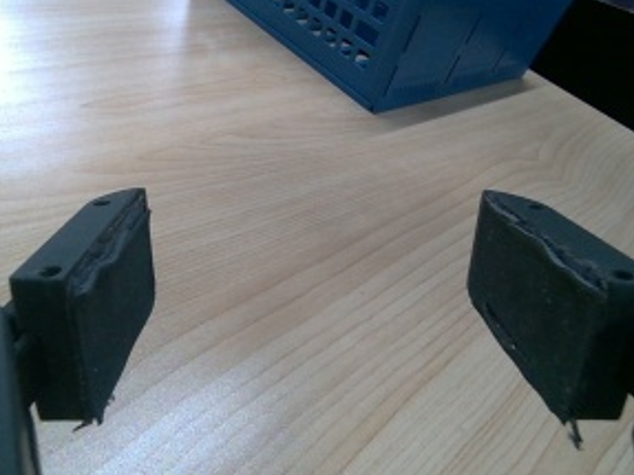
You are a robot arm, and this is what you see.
From the camera, how far is the surface at 171,396?
(A) 17.0 cm
(B) 1.7 cm
(C) 3.7 cm
(D) 7.9 cm
Answer:
(A)
The surface at 171,396 to the surface at 297,241, how far?
(A) 16.8 cm
(B) 10.2 cm
Answer:
(B)
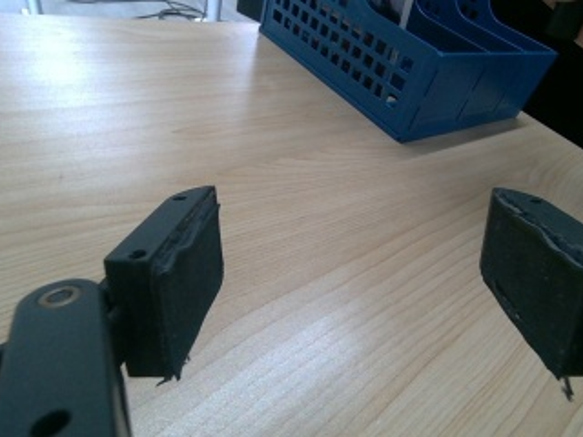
From the camera, how far is the surface at 418,115?
(A) 8.6 cm
(B) 35.8 cm
(C) 22.3 cm
(D) 13.9 cm
Answer:
(B)
The surface at 71,372 to the surface at 35,359, how far?
Answer:
0.7 cm.
